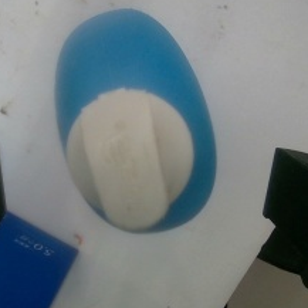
From the camera, how far is the white cap at (128, 158)? About 7.0 cm from the camera.
Which is at less depth: the spot at (139, 107) or the spot at (277, 10)? The spot at (139, 107).
Range to the spot at (47, 16)? 24.9 cm, roughly.
Work out how far the spot at (166, 37) is from the camera's viewpoint. Looks like 25.1 cm.
Quick one: depth of the spot at (57, 138)? The camera is 26.5 cm from the spot at (57, 138).
